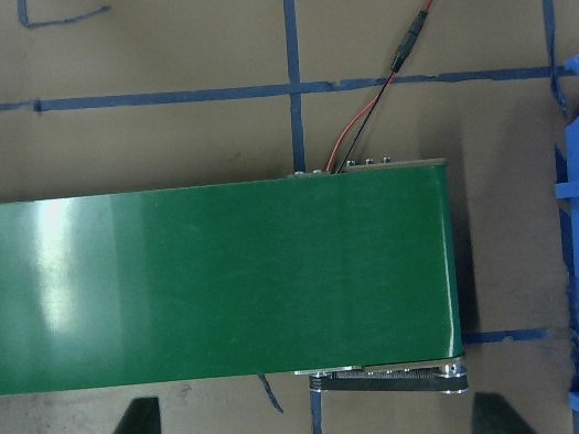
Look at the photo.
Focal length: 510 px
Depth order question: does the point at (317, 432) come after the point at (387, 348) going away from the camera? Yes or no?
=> yes
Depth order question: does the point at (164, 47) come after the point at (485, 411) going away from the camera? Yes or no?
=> yes
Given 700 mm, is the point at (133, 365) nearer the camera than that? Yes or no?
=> yes
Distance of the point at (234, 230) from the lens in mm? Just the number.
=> 396
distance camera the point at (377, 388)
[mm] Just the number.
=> 410
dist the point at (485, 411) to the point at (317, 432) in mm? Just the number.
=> 364
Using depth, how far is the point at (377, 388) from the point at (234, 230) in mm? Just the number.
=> 170
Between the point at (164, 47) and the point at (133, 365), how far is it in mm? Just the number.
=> 278
